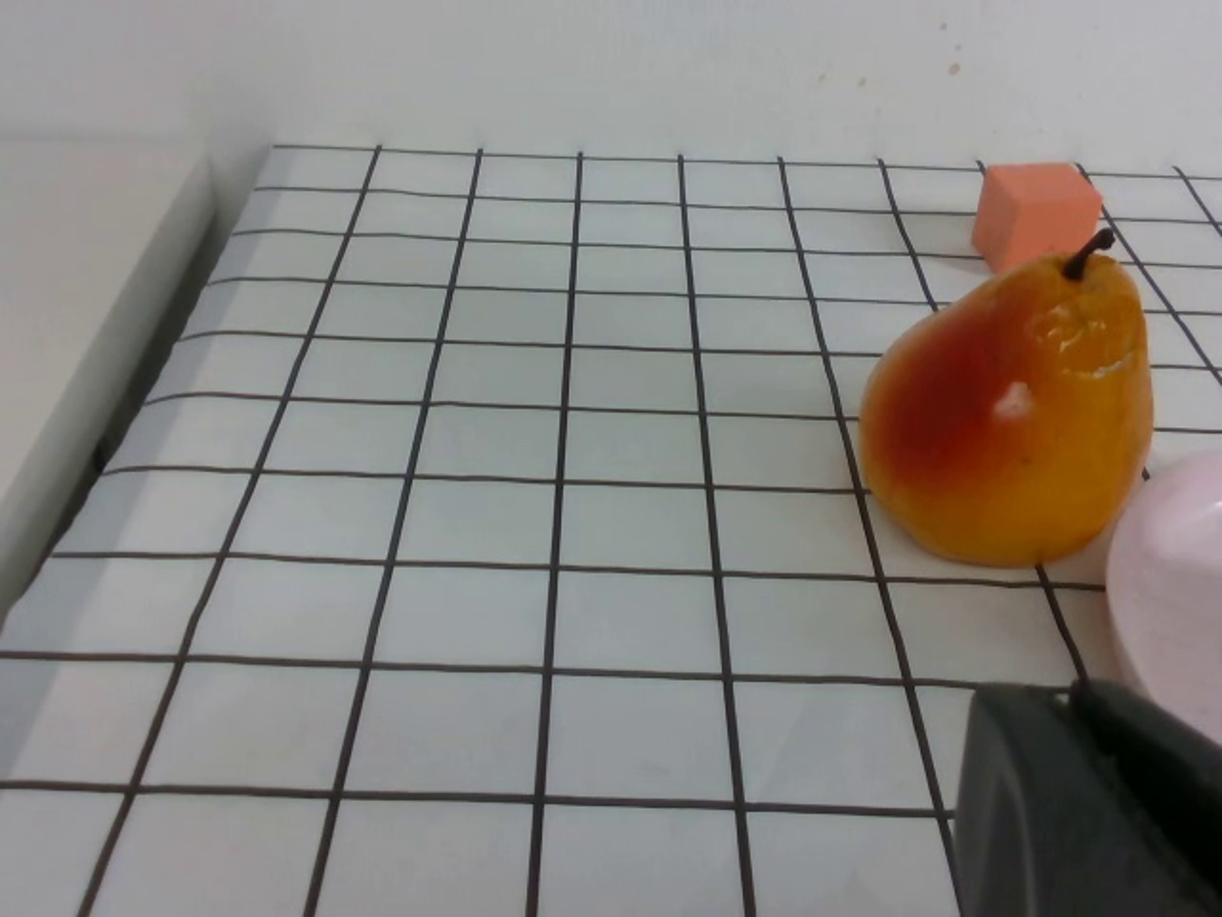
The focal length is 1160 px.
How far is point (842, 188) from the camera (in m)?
0.633
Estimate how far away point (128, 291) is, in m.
0.519
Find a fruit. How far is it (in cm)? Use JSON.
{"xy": [1007, 430], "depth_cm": 35.9}
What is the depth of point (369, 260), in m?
0.551
